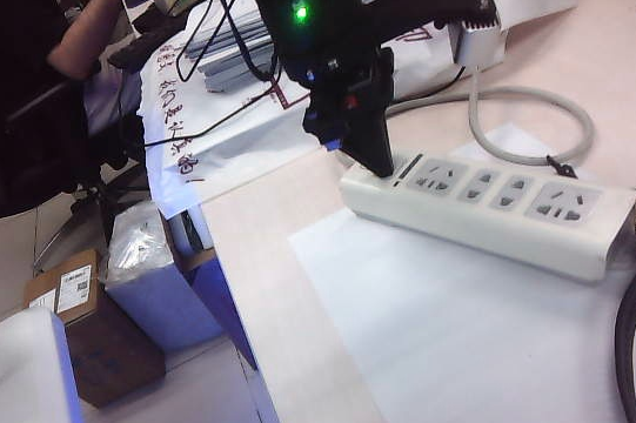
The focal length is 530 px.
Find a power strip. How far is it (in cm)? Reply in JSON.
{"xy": [553, 222], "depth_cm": 32.0}
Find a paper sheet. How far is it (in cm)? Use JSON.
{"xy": [480, 349], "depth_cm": 31.9}
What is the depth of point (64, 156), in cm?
159.9
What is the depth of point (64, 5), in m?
1.394
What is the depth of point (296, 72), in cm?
33.1
